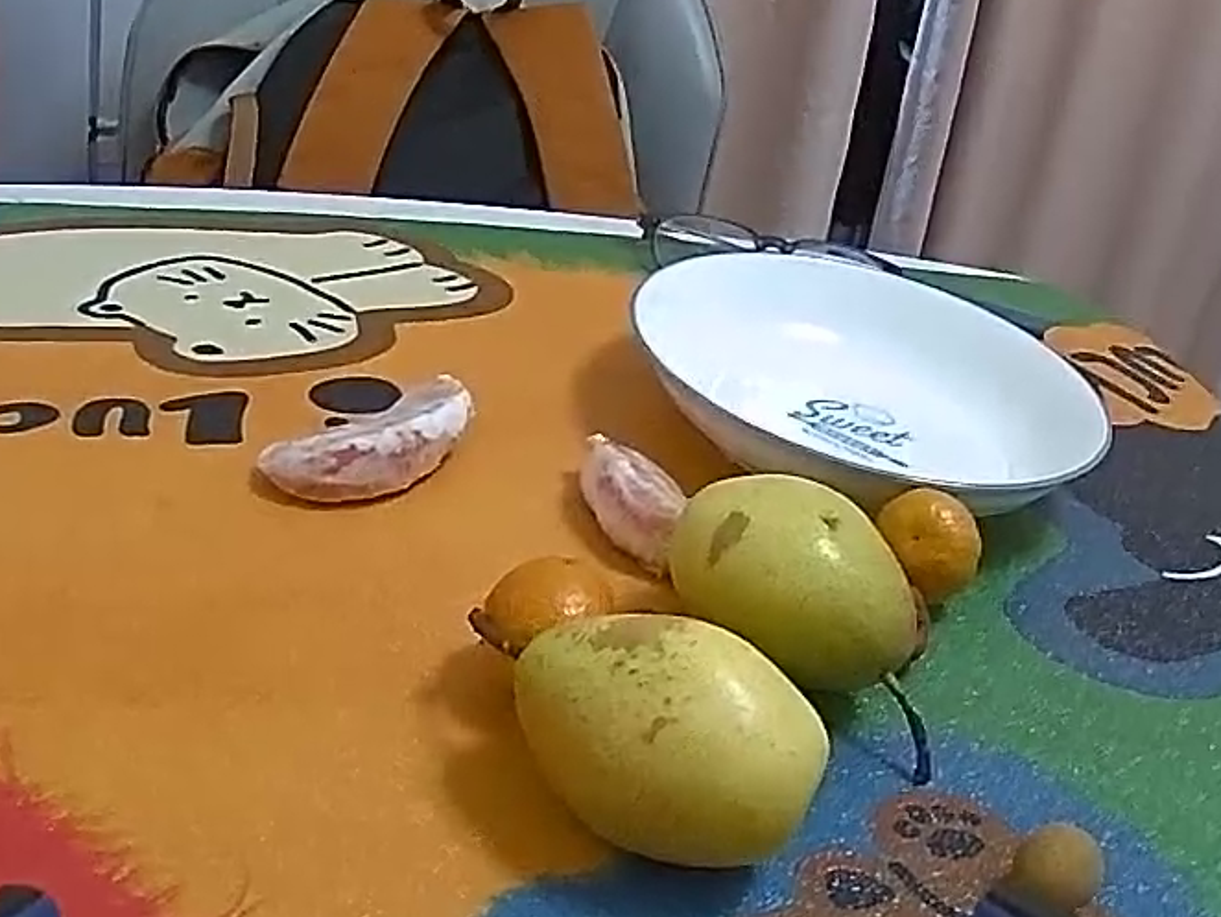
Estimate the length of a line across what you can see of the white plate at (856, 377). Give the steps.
Physical size ≈ 20.1 cm
Opposite edges: (634, 315), (1104, 454)
Apparent size = √((1104 - 634)² + (454 - 315)²) = 490 px
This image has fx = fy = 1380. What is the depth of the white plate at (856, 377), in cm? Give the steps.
Depth = focal length · physical size / apparent size = 1380 · 20.1 / 490 = 56.6 cm
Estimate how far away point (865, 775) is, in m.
0.39
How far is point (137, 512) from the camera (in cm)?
45.6
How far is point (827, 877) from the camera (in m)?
0.36
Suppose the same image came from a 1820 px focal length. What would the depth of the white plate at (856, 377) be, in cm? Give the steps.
Depth = focal length · physical size / apparent size = 1820 · 20.1 / 490 = 74.7 cm
